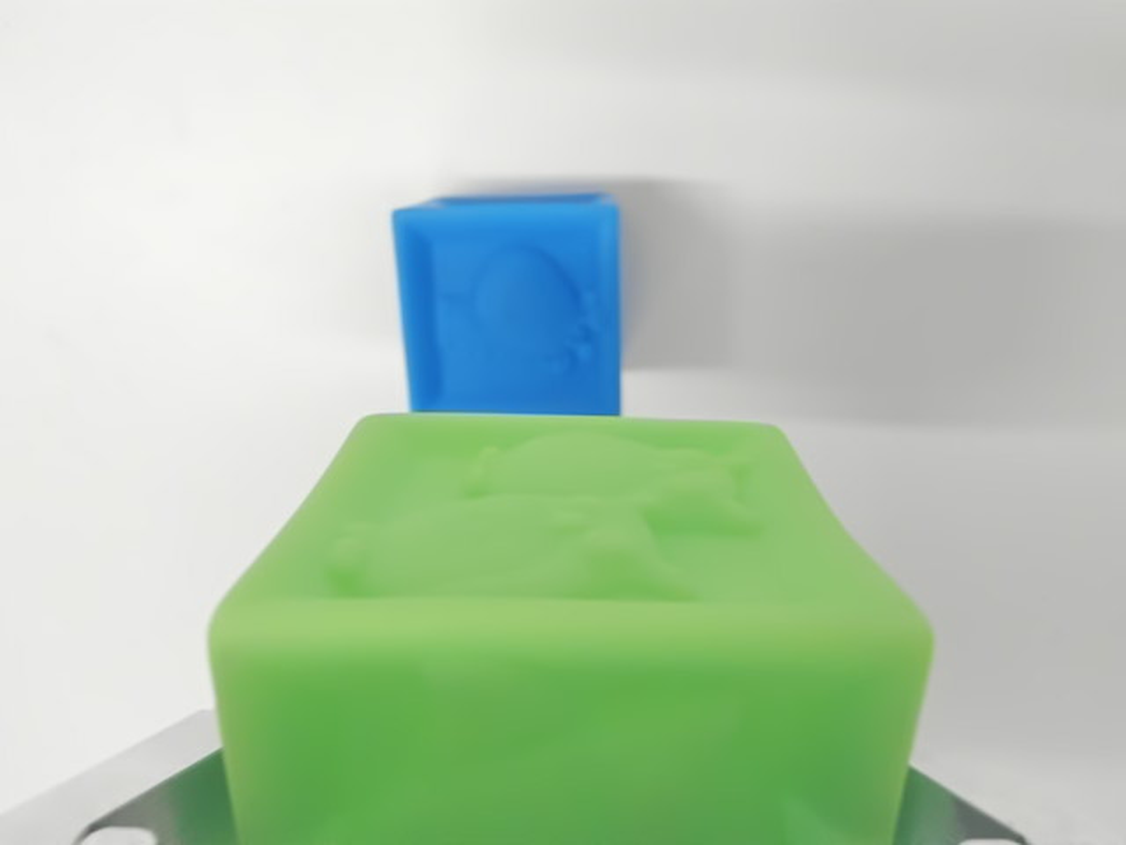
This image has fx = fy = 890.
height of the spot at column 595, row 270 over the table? Its height is 49 mm.
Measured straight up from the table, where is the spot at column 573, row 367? It's 48 mm up.
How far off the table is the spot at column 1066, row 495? Its height is 0 mm.
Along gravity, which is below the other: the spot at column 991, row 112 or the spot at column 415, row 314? The spot at column 991, row 112 is lower.
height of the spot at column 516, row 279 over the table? It's 49 mm up.
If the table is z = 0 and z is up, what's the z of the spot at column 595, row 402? It's 48 mm up.
